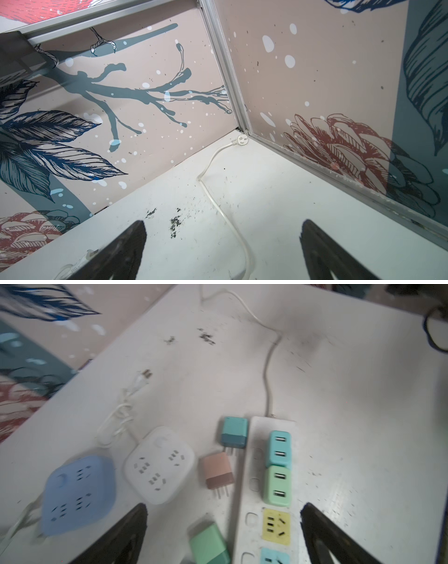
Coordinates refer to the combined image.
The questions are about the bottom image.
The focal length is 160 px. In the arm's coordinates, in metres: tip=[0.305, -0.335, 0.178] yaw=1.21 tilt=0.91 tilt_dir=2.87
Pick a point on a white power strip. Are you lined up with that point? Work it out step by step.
White power strip: at (252, 468)
Going straight down, the gripper lands at: (233, 504)
Offset right in the picture ≈ 0.031 m
Offset up in the picture ≈ 0.045 m
Picture right, in the arm's axes = (cos(yaw), sin(yaw)) = (cos(1.21), sin(1.21)) = (0.353, 0.936)
Picture up, in the arm's axes = (-sin(yaw), cos(yaw)) = (-0.936, 0.353)
Move = offset right * picture right + offset up * picture up = 0.031 * (0.353, 0.936) + 0.045 * (-0.936, 0.353) = (-0.031, 0.045) m
Target = tip + move = (0.305, -0.335) + (-0.031, 0.045) = (0.274, -0.290) m
Length of the move = sqrt((-0.031)^2 + 0.045^2) = 0.055 m
Lined up (within 0.02 m)? 0.055 >= 0.02, so no
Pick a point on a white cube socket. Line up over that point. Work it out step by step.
White cube socket: at (160, 464)
Going straight down, the gripper lands at: (233, 504)
Offset right in the picture ≈ -0.112 m
Offset up in the picture ≈ 0.055 m
Picture right, in the arm's axes = (cos(yaw), sin(yaw)) = (cos(1.21), sin(1.21)) = (0.353, 0.936)
Picture up, in the arm's axes = (-sin(yaw), cos(yaw)) = (-0.936, 0.353)
Move = offset right * picture right + offset up * picture up = -0.112 * (0.353, 0.936) + 0.055 * (-0.936, 0.353) = (-0.091, -0.085) m
Target = tip + move = (0.305, -0.335) + (-0.091, -0.085) = (0.214, -0.420) m
Length of the move = sqrt((-0.091)^2 + (-0.085)^2) = 0.125 m
Lined up to begin with (within 0.02 m)? 0.125 >= 0.02, so no
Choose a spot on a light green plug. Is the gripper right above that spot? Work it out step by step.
Light green plug: at (278, 485)
Going straight down, the gripper lands at: (233, 504)
Offset right in the picture ≈ 0.056 m
Offset up in the picture ≈ 0.020 m
Picture right, in the arm's axes = (cos(yaw), sin(yaw)) = (cos(1.21), sin(1.21)) = (0.353, 0.936)
Picture up, in the arm's axes = (-sin(yaw), cos(yaw)) = (-0.936, 0.353)
Move = offset right * picture right + offset up * picture up = 0.056 * (0.353, 0.936) + 0.020 * (-0.936, 0.353) = (0.001, 0.059) m
Target = tip + move = (0.305, -0.335) + (0.001, 0.059) = (0.306, -0.276) m
Length of the move = sqrt(0.001^2 + 0.059^2) = 0.059 m
Lined up (within 0.02 m)? 0.059 >= 0.02, so no
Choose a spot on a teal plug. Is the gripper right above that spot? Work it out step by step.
Teal plug: at (279, 449)
Going straight down, the gripper lands at: (233, 504)
Offset right in the picture ≈ 0.062 m
Offset up in the picture ≈ 0.059 m
Picture right, in the arm's axes = (cos(yaw), sin(yaw)) = (cos(1.21), sin(1.21)) = (0.353, 0.936)
Picture up, in the arm's axes = (-sin(yaw), cos(yaw)) = (-0.936, 0.353)
Move = offset right * picture right + offset up * picture up = 0.062 * (0.353, 0.936) + 0.059 * (-0.936, 0.353) = (-0.033, 0.079) m
Target = tip + move = (0.305, -0.335) + (-0.033, 0.079) = (0.272, -0.256) m
Length of the move = sqrt((-0.033)^2 + 0.079^2) = 0.086 m
Lined up (within 0.02 m)? 0.086 >= 0.02, so no
